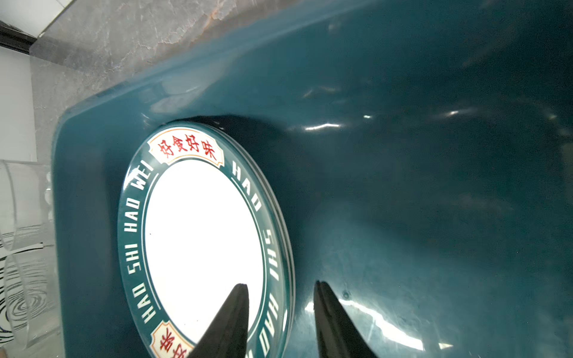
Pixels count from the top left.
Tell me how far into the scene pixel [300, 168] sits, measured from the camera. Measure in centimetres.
14.0 centimetres.
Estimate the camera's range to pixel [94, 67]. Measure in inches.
11.2 inches.
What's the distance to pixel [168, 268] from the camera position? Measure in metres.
0.187 metres.
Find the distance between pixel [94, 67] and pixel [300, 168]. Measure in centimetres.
34.5 centimetres.
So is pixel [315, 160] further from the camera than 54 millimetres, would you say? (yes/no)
Yes.
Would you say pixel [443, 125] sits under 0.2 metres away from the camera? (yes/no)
Yes.
